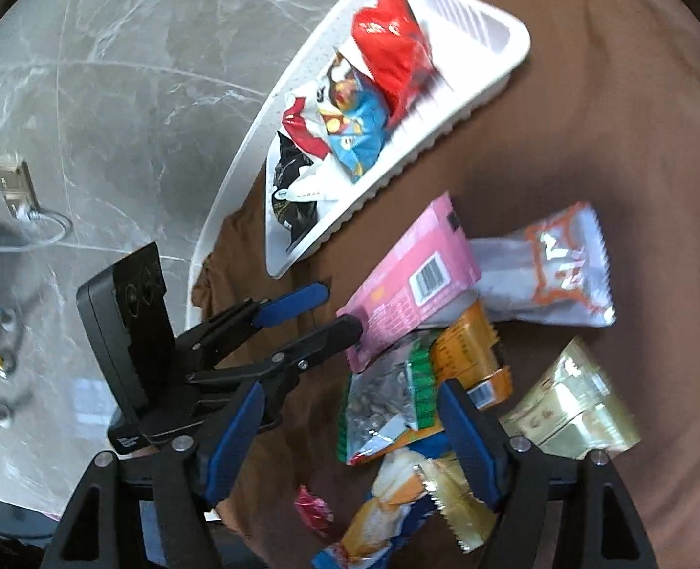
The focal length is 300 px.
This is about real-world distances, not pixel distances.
What is the Euclidean distance between point [448, 104] and point [356, 485]? Round it.
Answer: 24 centimeters
What depth would a depth sensor at the camera report for point [385, 442]? Round it.
Answer: 13 centimeters
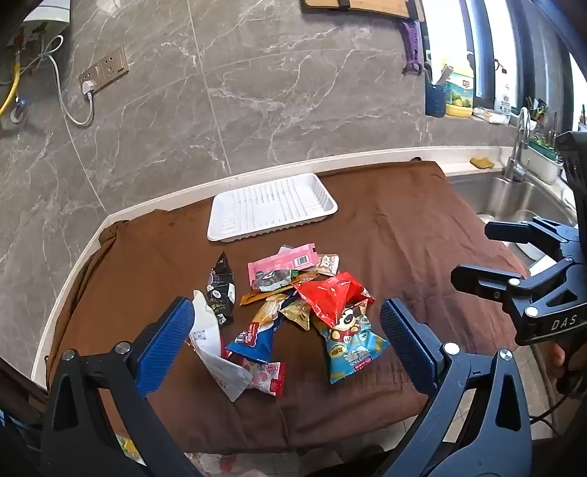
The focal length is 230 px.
What is the Euclidean distance between point [387, 164] and point [411, 132]? Round it.
Answer: 15 centimeters
What depth would a depth sensor at the camera report for point [273, 399]? Round it.
Answer: 23 centimeters
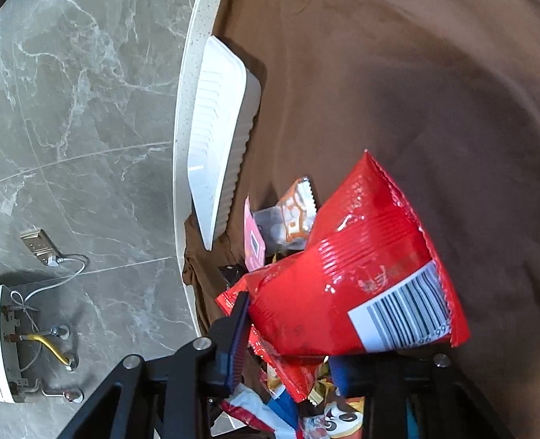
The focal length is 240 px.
What is the Euclidean distance between point [397, 99] and point [452, 236]? Round it.
Answer: 7 centimeters
What depth would a depth sensor at the camera report for point [397, 99]? Round it.
Answer: 10 centimeters
